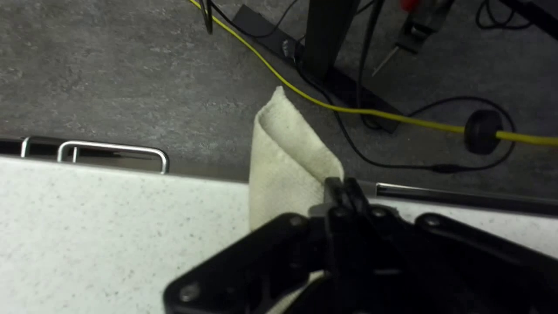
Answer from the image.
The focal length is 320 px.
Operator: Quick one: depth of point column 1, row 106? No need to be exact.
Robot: Point column 1, row 106 sits about 1.21m away.
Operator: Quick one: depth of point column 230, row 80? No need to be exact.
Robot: Point column 230, row 80 sits about 1.14m away.
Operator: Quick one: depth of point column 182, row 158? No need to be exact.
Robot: Point column 182, row 158 sits about 1.14m away.
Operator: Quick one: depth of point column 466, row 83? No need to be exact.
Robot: Point column 466, row 83 sits about 1.05m away.
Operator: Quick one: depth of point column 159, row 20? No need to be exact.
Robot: Point column 159, row 20 sits about 1.18m away.
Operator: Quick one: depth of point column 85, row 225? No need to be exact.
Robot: Point column 85, row 225 sits about 0.19m away.
